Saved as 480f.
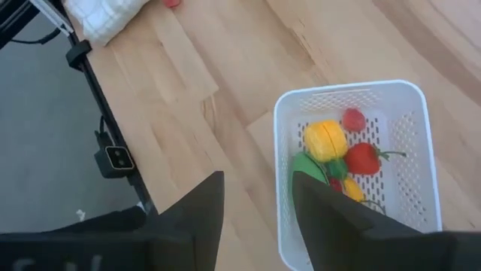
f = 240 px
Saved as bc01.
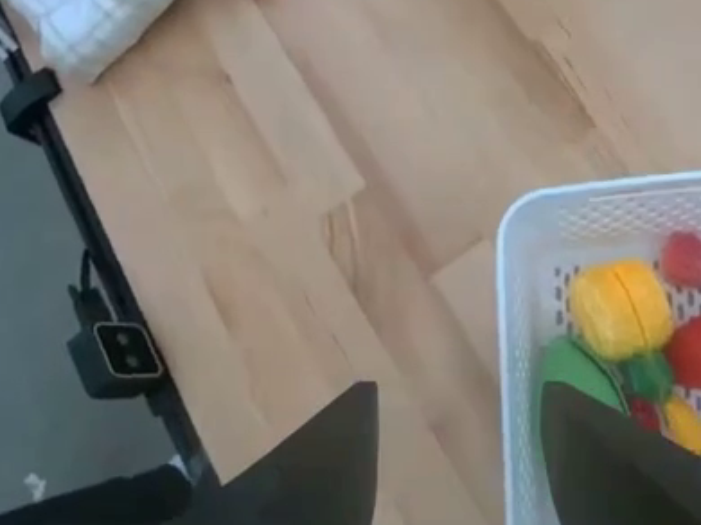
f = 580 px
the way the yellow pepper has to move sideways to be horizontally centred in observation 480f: left.
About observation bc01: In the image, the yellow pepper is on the right.
